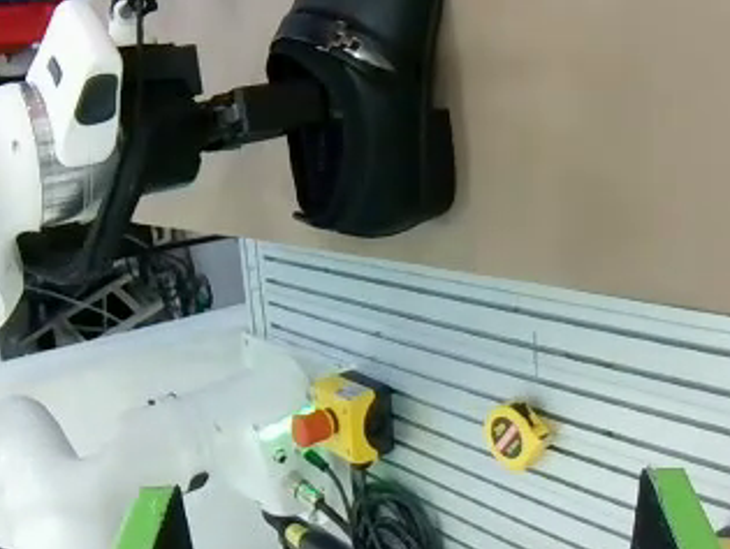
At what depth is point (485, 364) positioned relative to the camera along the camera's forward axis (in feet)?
2.539

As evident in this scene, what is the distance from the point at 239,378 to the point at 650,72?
0.706 m

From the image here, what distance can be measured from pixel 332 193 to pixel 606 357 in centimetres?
26.8

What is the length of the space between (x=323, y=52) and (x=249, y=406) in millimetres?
557

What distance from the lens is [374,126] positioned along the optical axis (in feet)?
1.662

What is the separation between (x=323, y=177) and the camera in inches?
21.79

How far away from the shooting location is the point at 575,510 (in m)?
0.715

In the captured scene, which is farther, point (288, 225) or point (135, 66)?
point (288, 225)

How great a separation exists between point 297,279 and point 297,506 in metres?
0.281

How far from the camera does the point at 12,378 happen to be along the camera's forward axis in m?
1.869

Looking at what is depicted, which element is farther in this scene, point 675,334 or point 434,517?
point 434,517

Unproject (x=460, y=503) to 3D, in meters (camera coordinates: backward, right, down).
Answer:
(-0.851, 0.097, 0.239)

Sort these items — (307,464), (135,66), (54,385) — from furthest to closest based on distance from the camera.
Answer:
(54,385) > (307,464) > (135,66)

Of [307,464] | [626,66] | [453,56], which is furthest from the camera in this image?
[307,464]

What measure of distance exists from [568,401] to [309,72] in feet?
1.176

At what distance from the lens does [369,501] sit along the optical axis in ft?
3.104

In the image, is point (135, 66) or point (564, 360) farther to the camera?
point (564, 360)

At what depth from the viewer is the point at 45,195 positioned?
451 millimetres

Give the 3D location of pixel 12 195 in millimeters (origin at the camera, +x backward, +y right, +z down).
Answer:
(-439, -196, -43)

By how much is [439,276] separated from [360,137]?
0.314 metres

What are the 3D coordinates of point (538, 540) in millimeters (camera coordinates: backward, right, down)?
(-765, 164, 255)

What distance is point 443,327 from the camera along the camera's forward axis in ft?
2.666

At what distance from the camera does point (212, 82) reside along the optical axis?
0.792m
